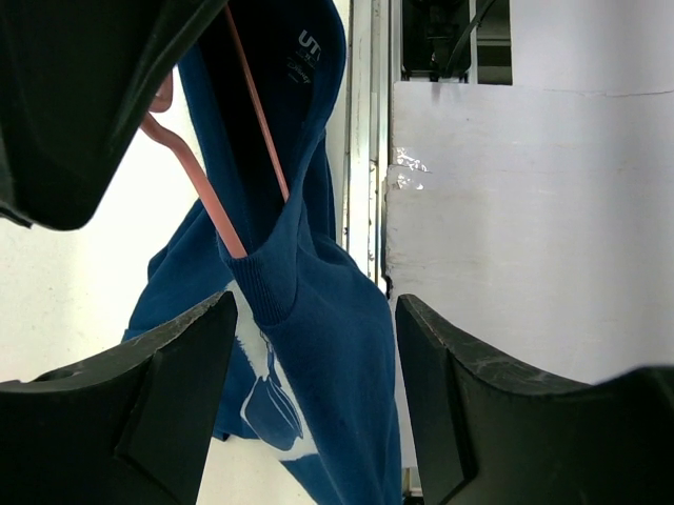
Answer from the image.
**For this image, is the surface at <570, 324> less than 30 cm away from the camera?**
no

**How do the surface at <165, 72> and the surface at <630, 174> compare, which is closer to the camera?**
the surface at <165, 72>

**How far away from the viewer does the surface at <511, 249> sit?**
40.2 cm

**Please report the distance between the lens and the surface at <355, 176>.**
41.9 cm

